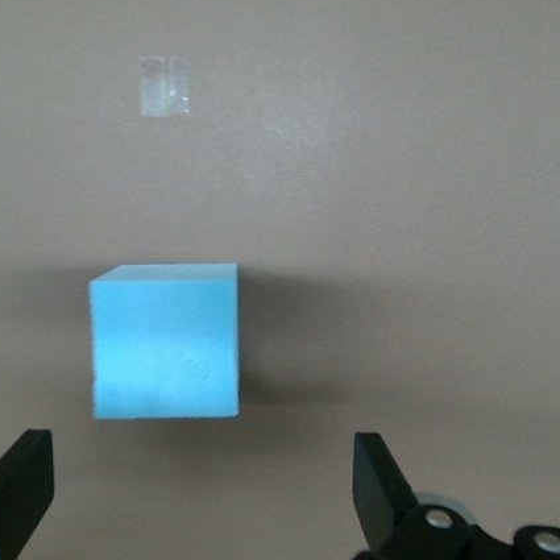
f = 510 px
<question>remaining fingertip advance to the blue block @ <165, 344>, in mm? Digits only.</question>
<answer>58</answer>
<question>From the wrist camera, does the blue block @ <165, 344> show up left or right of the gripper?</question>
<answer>left</answer>
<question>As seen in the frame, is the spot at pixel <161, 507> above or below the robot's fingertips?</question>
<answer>below</answer>
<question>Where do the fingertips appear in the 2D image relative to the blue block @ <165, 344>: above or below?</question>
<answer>below</answer>
